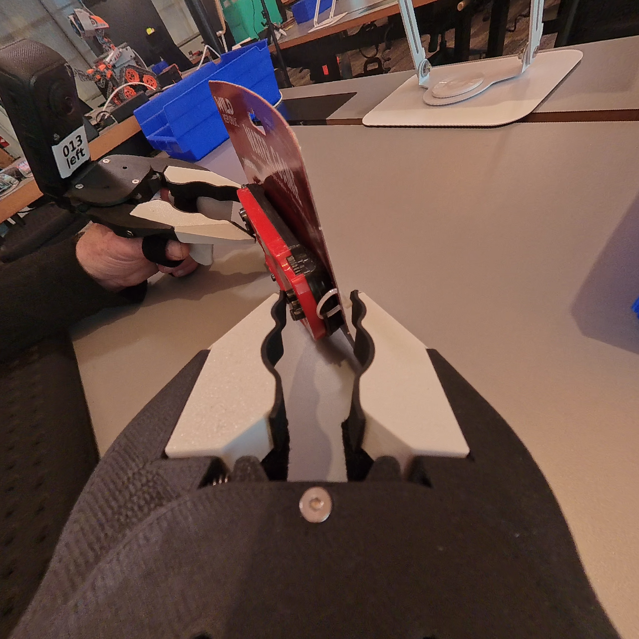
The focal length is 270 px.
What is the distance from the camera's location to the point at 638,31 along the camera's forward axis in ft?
2.61

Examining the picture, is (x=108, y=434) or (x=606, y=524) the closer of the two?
(x=606, y=524)

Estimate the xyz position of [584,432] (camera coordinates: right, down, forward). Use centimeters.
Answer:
(12.8, 5.4, 12.9)

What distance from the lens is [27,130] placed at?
0.19 metres

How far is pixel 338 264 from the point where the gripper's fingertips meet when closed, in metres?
0.11

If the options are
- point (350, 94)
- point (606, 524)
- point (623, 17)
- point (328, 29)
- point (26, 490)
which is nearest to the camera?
point (606, 524)

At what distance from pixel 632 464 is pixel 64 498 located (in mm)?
326

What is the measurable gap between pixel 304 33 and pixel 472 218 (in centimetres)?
237.0

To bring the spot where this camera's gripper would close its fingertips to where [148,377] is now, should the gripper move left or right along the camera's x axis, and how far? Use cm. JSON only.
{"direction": "left", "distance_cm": 16.4}

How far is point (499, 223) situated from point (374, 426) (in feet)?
0.74

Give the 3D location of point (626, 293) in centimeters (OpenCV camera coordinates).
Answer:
(18.0, -1.5, 15.7)

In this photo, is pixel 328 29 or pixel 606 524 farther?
pixel 328 29

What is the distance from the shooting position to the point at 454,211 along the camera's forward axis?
0.24 metres

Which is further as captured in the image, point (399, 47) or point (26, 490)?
point (399, 47)

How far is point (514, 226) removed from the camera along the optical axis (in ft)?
0.69

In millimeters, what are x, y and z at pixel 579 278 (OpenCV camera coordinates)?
(166, -26, 172)

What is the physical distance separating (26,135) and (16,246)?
0.56 meters

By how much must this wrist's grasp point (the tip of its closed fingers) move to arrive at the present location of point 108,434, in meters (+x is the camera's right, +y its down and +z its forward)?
(-0.181, 0.114, 0.077)

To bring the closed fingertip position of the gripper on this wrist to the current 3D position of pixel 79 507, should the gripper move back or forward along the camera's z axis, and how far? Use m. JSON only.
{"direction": "back", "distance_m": 0.100}

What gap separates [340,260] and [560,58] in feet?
1.23

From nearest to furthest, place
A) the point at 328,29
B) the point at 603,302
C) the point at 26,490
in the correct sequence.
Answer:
the point at 603,302 < the point at 26,490 < the point at 328,29

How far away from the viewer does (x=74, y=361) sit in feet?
1.01

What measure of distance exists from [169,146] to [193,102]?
0.11 m

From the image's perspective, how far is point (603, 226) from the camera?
0.18 m

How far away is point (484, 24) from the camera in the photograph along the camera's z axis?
2612 millimetres

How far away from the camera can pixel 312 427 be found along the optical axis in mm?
175

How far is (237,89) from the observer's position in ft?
0.47
